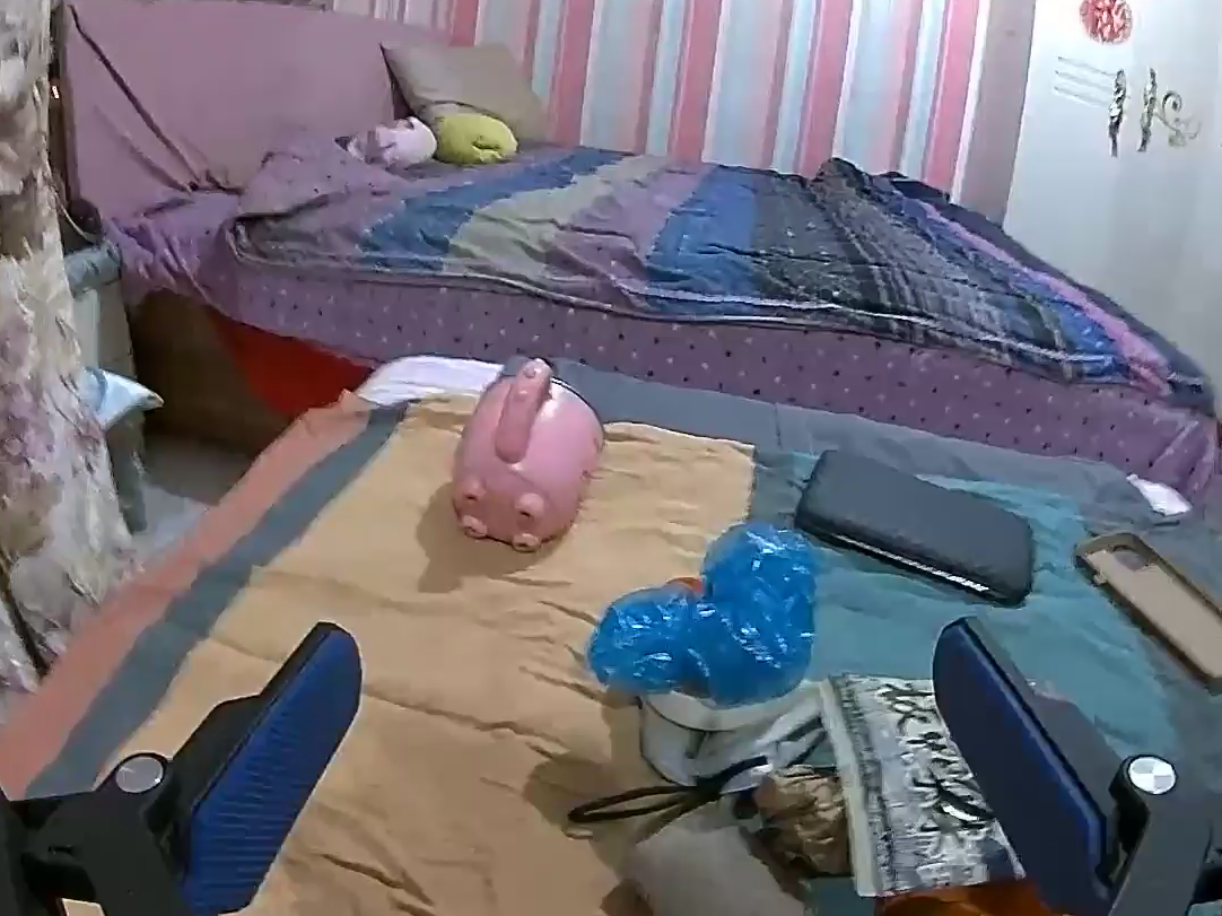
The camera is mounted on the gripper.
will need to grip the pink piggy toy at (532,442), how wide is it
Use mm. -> About 70 mm, judging by the image.
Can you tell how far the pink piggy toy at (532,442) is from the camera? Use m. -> Roughly 0.347 m from the viewpoint.
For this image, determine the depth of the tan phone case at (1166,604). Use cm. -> That's 34.9 cm.
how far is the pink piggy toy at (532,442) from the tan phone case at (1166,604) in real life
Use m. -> Roughly 0.409 m.
